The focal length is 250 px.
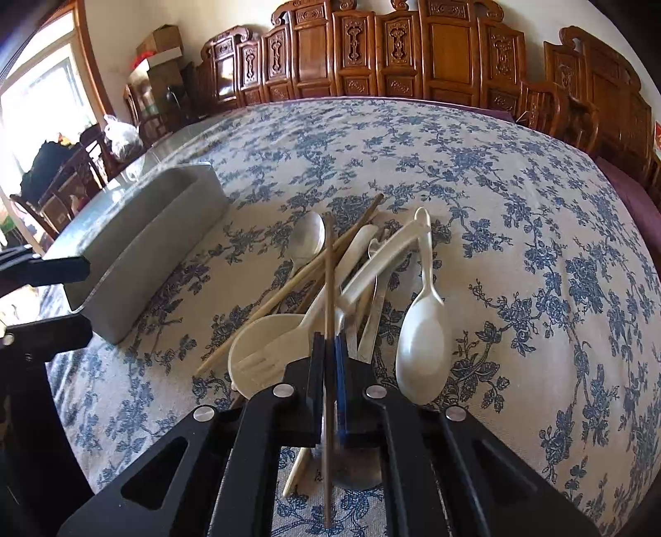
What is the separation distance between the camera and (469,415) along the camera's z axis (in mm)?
62

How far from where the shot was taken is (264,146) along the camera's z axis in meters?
0.381

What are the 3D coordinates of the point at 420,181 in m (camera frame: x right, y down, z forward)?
(0.096, -0.103, 0.243)

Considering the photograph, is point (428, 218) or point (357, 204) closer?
point (428, 218)

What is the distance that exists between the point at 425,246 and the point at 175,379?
202 mm

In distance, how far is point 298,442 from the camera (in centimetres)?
6.7

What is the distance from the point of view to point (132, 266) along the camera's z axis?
0.169 meters

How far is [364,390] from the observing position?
0.081 m

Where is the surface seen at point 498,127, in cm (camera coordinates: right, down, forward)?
(33.4, -29.9, 35.2)

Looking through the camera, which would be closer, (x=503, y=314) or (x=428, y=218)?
(x=503, y=314)

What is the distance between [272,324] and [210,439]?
9.0 centimetres

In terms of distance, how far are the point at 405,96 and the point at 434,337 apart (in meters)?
1.231

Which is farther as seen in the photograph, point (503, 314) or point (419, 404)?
point (503, 314)

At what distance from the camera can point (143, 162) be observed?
598 mm

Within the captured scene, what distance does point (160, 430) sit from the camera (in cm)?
12.1

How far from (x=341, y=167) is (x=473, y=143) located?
0.707 feet

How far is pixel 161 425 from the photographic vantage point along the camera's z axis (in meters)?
0.123

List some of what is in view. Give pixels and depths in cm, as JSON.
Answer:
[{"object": "dark chopstick", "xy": [329, 269], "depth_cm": 16.4}]
